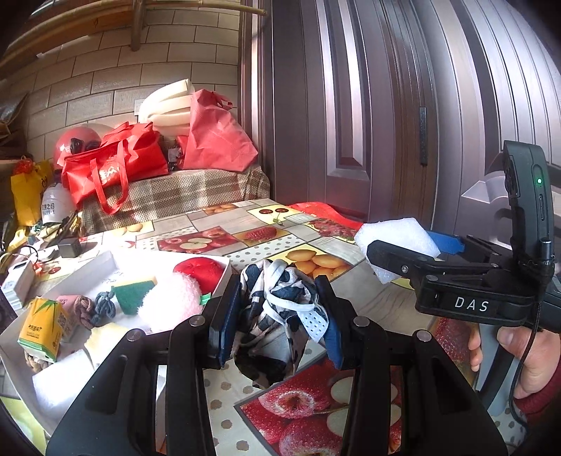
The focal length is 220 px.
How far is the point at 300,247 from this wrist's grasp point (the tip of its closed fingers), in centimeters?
27.8

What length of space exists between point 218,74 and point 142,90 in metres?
0.415

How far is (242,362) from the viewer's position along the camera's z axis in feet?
0.279

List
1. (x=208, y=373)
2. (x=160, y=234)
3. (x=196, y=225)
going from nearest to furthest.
(x=208, y=373) < (x=160, y=234) < (x=196, y=225)

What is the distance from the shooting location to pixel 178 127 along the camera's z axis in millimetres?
722

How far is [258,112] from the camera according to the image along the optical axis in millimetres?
838

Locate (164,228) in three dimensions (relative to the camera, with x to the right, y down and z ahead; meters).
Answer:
(-0.296, -0.003, 0.512)

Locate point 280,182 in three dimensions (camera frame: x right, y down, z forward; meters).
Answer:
(0.011, -0.195, 0.876)

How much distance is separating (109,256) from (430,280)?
43.8 centimetres

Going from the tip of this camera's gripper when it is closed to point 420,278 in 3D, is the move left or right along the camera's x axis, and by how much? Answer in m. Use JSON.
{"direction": "right", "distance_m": 0.081}

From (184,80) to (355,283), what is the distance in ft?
2.769

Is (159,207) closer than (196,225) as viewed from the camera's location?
No

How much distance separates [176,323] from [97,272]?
23.1 centimetres

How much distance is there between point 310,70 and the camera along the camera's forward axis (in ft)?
2.507

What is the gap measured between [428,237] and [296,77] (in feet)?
2.954

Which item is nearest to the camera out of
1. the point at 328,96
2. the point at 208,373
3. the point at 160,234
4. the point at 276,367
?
the point at 276,367

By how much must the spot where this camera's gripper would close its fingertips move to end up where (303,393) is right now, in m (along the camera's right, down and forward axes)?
(0.021, 0.099, 0.009)

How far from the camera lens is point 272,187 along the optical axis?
88.0cm

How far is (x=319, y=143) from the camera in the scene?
2.785 feet

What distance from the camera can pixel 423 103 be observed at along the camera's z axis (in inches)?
13.84

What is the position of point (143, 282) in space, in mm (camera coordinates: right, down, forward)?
(-158, 62, 214)

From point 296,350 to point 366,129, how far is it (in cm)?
74.7

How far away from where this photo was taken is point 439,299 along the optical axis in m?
0.080

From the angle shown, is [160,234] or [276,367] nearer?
[276,367]

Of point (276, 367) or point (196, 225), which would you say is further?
point (196, 225)

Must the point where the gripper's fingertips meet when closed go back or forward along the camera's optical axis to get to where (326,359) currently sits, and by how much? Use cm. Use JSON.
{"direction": "forward", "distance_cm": 4.4}

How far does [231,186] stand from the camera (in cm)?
75.3
